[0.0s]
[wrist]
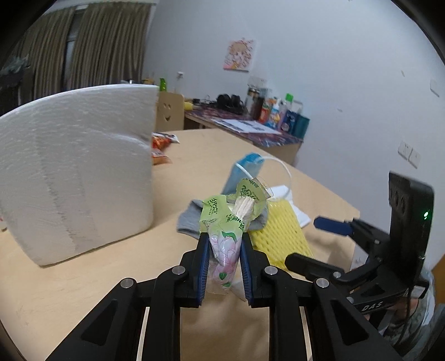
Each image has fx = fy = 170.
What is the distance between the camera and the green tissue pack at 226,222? 11.6 cm
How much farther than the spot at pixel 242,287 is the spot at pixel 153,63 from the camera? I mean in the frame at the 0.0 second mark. 190.7 cm
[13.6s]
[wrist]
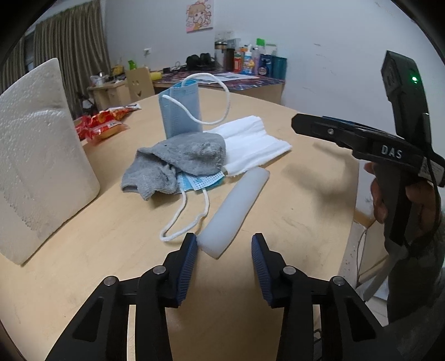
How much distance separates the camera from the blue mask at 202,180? 16.4 cm
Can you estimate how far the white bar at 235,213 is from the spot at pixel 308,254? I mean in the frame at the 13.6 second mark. 7.0 cm
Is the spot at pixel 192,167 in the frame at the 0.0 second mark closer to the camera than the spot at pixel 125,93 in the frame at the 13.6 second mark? yes
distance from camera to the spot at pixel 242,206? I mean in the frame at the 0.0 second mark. 12.7 cm
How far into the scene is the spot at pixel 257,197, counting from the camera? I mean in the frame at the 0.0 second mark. 13.7 cm
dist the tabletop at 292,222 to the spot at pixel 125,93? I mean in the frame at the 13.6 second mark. 164.9 cm
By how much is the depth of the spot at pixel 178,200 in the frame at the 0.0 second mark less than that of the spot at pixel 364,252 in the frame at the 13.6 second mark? 53.8 cm
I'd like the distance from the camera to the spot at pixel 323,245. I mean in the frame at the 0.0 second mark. 22.9 cm
